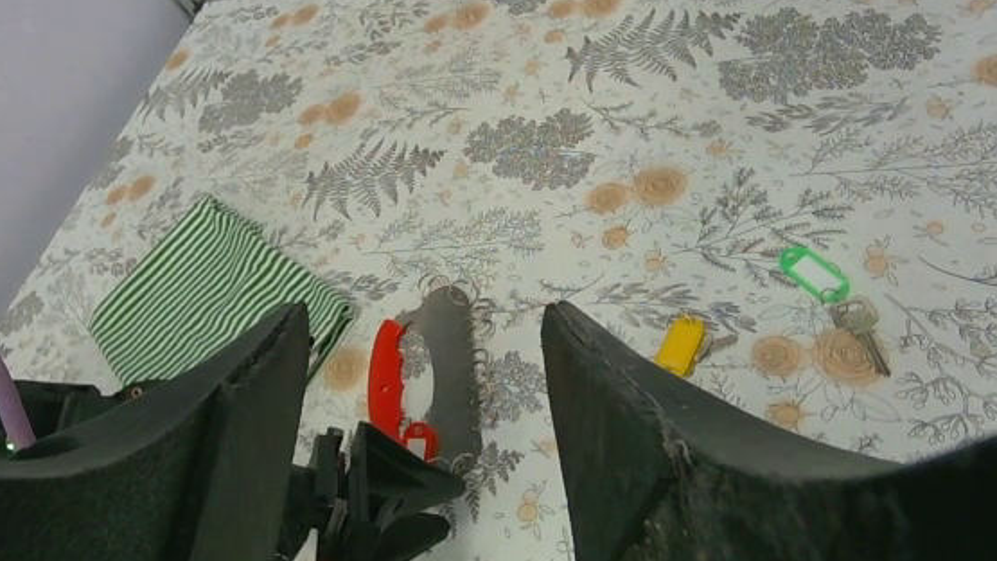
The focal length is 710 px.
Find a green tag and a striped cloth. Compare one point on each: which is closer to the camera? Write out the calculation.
Green tag: pixel (812, 274), depth: about 45.6 cm
Striped cloth: pixel (211, 281), depth: about 68.4 cm
Depths: 45.6 < 68.4
Closer: green tag
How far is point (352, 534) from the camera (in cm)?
34.0
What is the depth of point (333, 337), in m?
0.588
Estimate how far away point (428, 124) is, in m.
0.695
